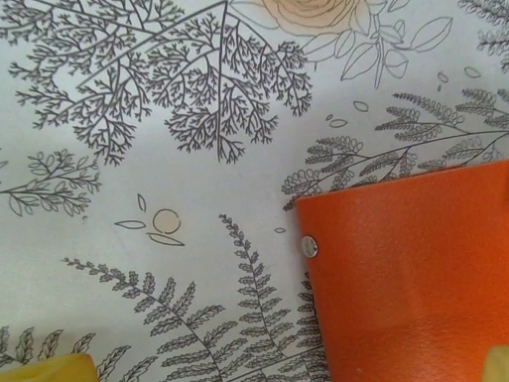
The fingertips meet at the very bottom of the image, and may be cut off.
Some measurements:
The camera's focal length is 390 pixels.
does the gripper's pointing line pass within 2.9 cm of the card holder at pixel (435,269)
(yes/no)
No.
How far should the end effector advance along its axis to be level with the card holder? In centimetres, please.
Approximately 2.6 cm.
